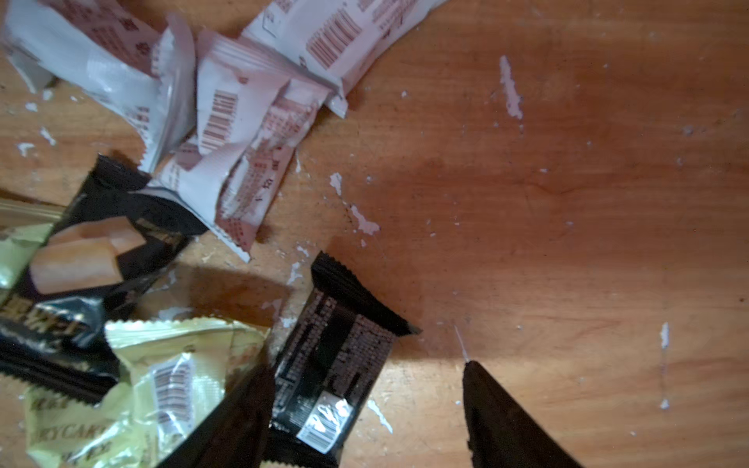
Prompt: Turning the photo upside down by flipping it top to bottom, on which side would the black packet located at <55, 351> appear, left or right?
Response: left

Prompt: Gripper's leading side when heading for the white packet located at <84, 41>, camera view: left or right?
Response: left

Prompt: If the black packet located at <55, 351> were pushed a little toward the left edge of the frame, would it get farther from the centre?
Response: yes

